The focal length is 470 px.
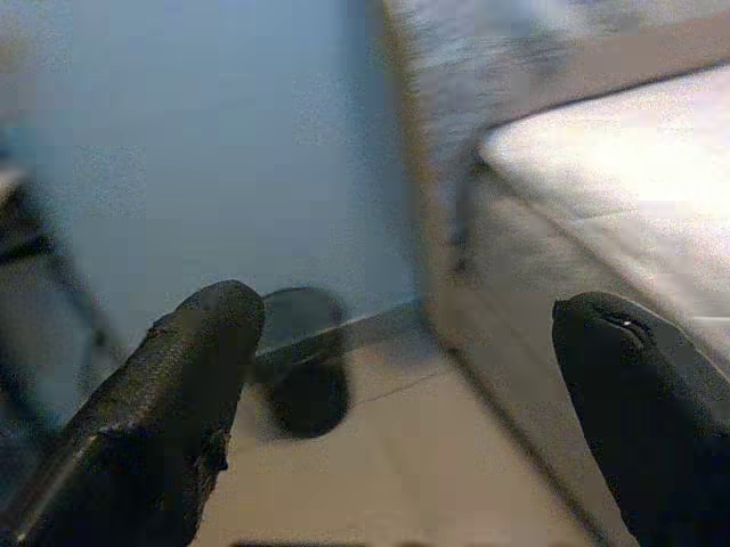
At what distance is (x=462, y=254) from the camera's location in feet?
3.043

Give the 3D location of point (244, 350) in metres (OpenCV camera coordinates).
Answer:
(-0.025, 0.015, 0.092)

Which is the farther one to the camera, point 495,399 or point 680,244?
point 495,399

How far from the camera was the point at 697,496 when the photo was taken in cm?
6.1

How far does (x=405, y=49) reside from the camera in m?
0.711

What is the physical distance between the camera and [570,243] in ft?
2.069

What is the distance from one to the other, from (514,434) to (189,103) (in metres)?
0.910

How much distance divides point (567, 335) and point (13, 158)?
0.999 metres

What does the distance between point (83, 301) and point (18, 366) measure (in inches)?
7.11

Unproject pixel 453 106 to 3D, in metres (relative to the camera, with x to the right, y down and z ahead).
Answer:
(0.135, -0.276, 0.768)

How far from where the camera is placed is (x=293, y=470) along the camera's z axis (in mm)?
963

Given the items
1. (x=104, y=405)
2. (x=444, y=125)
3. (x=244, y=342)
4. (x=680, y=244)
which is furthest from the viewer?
(x=444, y=125)

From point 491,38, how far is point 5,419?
1084 mm

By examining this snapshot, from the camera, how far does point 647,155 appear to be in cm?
62.4

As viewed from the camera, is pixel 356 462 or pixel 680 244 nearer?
pixel 680 244

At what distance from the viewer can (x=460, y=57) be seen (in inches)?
29.56

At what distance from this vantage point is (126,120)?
32.74 inches

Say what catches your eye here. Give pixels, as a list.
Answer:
- bin (301, 370)
